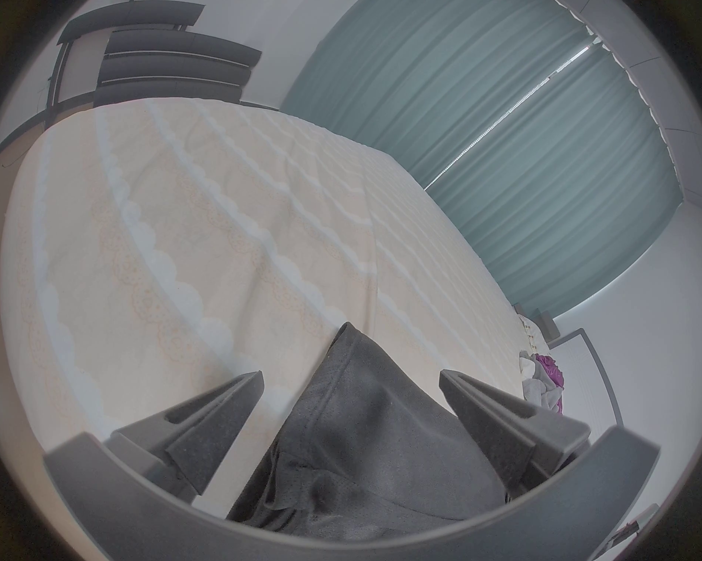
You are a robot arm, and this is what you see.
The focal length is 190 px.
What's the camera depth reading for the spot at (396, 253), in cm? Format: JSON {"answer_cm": 29.2}
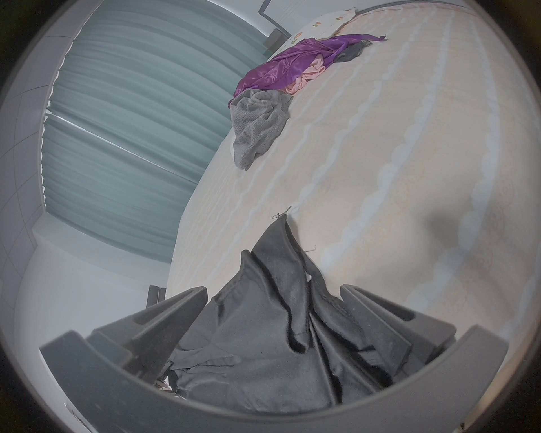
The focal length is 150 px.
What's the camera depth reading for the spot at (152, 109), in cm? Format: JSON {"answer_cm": 92.1}
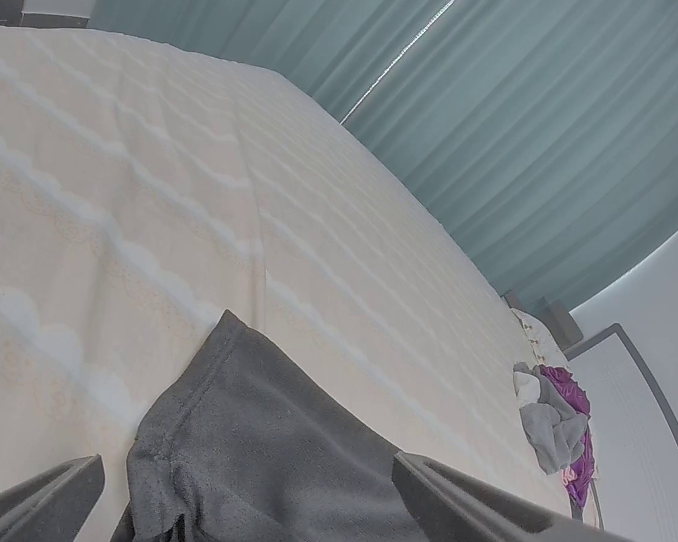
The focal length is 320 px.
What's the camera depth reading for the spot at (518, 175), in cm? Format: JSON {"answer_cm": 150.5}
